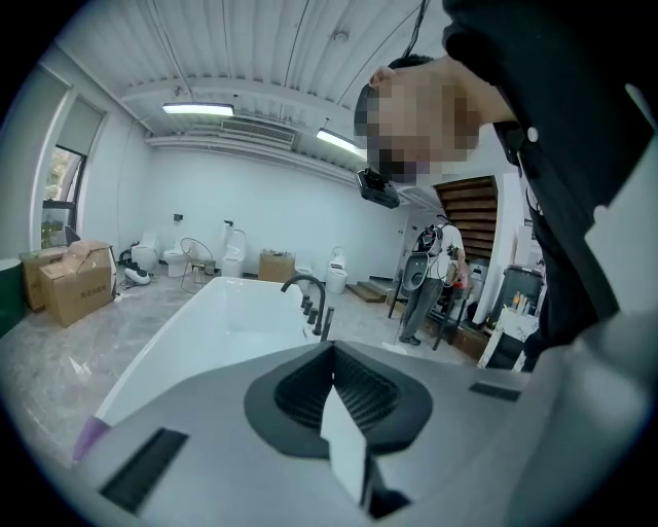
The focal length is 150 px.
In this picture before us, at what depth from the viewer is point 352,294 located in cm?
341.9

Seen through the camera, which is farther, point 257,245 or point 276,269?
point 257,245

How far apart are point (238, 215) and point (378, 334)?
3.301 m

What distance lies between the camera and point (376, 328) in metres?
2.157

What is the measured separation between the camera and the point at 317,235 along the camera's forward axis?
3.454 meters

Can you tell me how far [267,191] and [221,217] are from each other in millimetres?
1074

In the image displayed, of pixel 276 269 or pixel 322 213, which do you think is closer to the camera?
pixel 276 269

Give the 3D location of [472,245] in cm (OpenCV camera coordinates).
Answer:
(334.7, -46.0, 290.6)

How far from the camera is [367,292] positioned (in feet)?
11.364

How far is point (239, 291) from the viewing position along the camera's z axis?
1.133 metres

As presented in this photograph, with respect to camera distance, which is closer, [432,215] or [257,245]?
[257,245]

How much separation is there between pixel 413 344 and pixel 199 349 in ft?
7.729

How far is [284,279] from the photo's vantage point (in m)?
2.614

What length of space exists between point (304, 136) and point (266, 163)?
96.1 cm

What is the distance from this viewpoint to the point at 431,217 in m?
4.345

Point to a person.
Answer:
(427, 283)

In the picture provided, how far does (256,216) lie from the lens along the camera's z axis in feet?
9.584

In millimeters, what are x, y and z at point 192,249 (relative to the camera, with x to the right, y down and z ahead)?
(-2677, -299, 2440)
